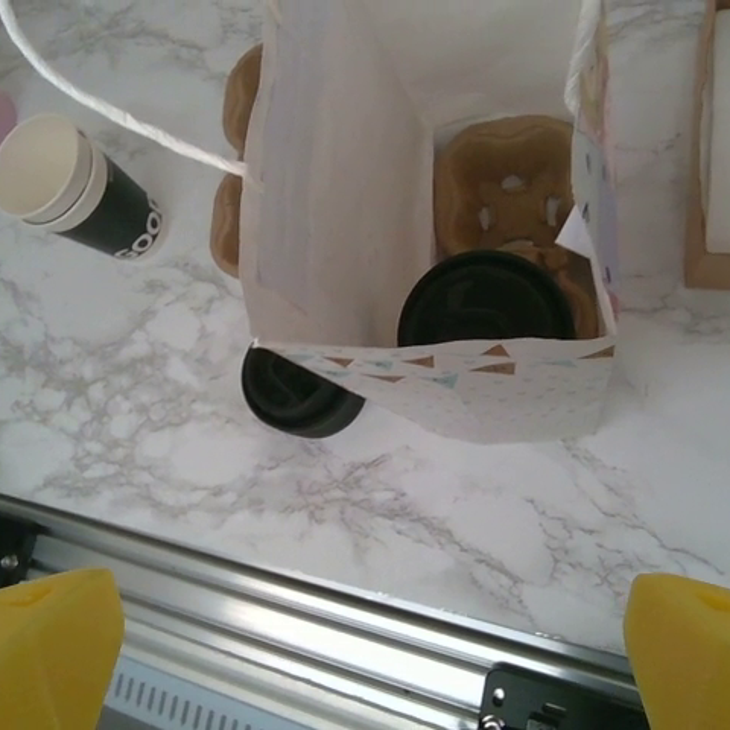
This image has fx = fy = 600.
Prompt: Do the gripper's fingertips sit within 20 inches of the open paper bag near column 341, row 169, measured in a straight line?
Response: yep

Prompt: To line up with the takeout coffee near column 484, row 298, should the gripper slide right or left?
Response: right

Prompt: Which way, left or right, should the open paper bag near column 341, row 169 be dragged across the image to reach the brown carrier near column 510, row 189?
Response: right

